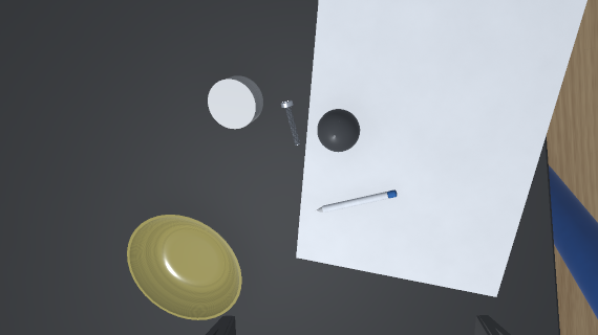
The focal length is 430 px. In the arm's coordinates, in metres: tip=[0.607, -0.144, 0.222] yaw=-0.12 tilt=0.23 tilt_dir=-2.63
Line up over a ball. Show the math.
Ball: at (338, 130)
Going straight down, the gripper lands at: (390, 149)
Error right in the image ≈ -0.046 m
Error up in the image ≈ 0.027 m
Image right, in the arm's axes = (cos(yaw), sin(yaw)) = (cos(-0.12), sin(-0.12)) = (0.993, -0.120)
Image up, in the arm's axes = (-sin(yaw), cos(yaw)) = (0.120, 0.993)
Move = error right × image right + error up × image up = -0.046 × (0.993, -0.120) + 0.027 × (0.120, 0.993) = (-0.042, 0.032) m
Target = tip + move = (0.607, -0.144) + (-0.042, 0.032) = (0.565, -0.112) m
Distance to move = √((-0.042)² + 0.032²) = 0.053 m
Already lined up (within 0.02 m)? 0.053 ≥ 0.02, so no
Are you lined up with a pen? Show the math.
Pen: at (358, 201)
Going straight down, the gripper lands at: (390, 149)
Error right in the image ≈ -0.030 m
Error up in the image ≈ -0.055 m
Image right, in the arm's axes = (cos(yaw), sin(yaw)) = (cos(-0.12), sin(-0.12)) = (0.993, -0.120)
Image up, in the arm's axes = (-sin(yaw), cos(yaw)) = (0.120, 0.993)
Move = error right × image right + error up × image up = -0.030 × (0.993, -0.120) + (-0.055) × (0.120, 0.993) = (-0.036, -0.051) m
Target = tip + move = (0.607, -0.144) + (-0.036, -0.051) = (0.571, -0.195) m
Distance to move = √((-0.036)² + (-0.051)²) = 0.062 m
Lined up (within 0.02 m)? 0.062 ≥ 0.02, so no
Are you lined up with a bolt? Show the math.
Bolt: at (291, 120)
Going straight down, the gripper lands at: (390, 149)
Error right in the image ≈ -0.098 m
Error up in the image ≈ 0.024 m
Image right, in the arm's axes = (cos(yaw), sin(yaw)) = (cos(-0.12), sin(-0.12)) = (0.993, -0.120)
Image up, in the arm's axes = (-sin(yaw), cos(yaw)) = (0.120, 0.993)
Move = error right × image right + error up × image up = -0.098 × (0.993, -0.120) + 0.024 × (0.120, 0.993) = (-0.094, 0.036) m
Target = tip + move = (0.607, -0.144) + (-0.094, 0.036) = (0.513, -0.108) m
Distance to move = √((-0.094)² + 0.036²) = 0.101 m
Lined up (within 0.02 m)? 0.101 ≥ 0.02, so no
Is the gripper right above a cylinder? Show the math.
Cylinder: at (235, 102)
Going straight down, the gripper lands at: (390, 149)
Error right in the image ≈ -0.147 m
Error up in the image ≈ 0.044 m
Image right, in the arm's axes = (cos(yaw), sin(yaw)) = (cos(-0.12), sin(-0.12)) = (0.993, -0.120)
Image up, in the arm's axes = (-sin(yaw), cos(yaw)) = (0.120, 0.993)
Move = error right × image right + error up × image up = -0.147 × (0.993, -0.120) + 0.044 × (0.120, 0.993) = (-0.141, 0.061) m
Target = tip + move = (0.607, -0.144) + (-0.141, 0.061) = (0.466, -0.083) m
Distance to move = √((-0.141)² + 0.061²) = 0.154 m
Lined up (within 0.02 m)? 0.154 ≥ 0.02, so no
